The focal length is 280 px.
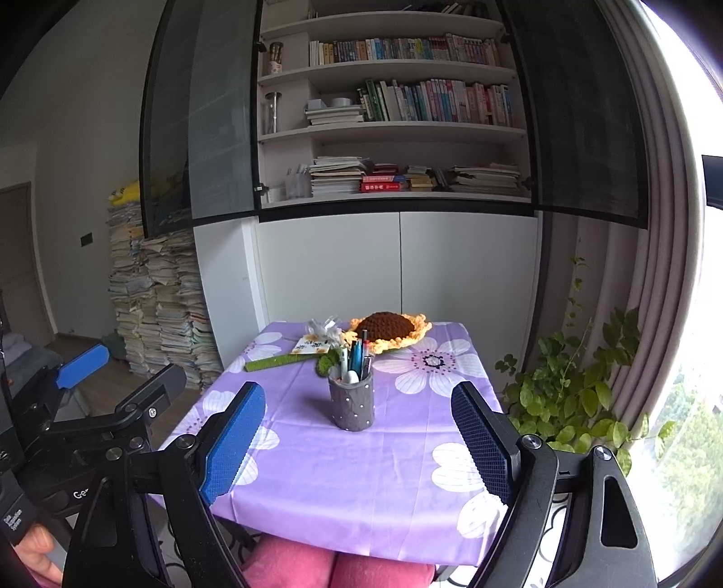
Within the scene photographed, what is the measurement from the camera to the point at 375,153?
1101 millimetres

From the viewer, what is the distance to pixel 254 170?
88.3 cm

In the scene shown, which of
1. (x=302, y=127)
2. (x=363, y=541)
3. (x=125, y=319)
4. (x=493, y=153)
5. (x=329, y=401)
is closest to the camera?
(x=363, y=541)

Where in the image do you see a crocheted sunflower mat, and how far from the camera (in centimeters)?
(389, 328), 61.2 centimeters

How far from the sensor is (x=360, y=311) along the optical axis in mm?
1031

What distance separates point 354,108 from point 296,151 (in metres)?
0.276

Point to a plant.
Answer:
[579,385]

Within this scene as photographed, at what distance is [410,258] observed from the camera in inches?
37.10

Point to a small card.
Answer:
(312,346)

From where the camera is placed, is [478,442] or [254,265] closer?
[478,442]

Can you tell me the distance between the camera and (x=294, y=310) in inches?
41.67

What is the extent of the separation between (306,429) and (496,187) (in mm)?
1042

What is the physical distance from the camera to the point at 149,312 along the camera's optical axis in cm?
121.2

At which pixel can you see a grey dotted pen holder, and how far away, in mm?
[351,404], 402 mm

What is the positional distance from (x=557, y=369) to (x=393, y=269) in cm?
62.2

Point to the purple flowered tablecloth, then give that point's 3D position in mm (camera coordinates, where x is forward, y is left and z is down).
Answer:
[362,462], at (363, -4, 222)

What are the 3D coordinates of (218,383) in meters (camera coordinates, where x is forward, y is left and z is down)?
(0.550, 0.314, 0.166)

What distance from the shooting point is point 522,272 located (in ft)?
3.000

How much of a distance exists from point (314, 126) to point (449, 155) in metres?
0.610

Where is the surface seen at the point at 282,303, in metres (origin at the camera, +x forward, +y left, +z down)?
(1.054, 0.298, -0.020)

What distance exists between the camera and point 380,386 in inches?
21.10

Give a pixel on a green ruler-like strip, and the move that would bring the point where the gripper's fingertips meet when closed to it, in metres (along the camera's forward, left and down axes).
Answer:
(276, 362), offset (0.481, 0.191, 0.086)

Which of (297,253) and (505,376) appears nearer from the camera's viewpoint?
(297,253)
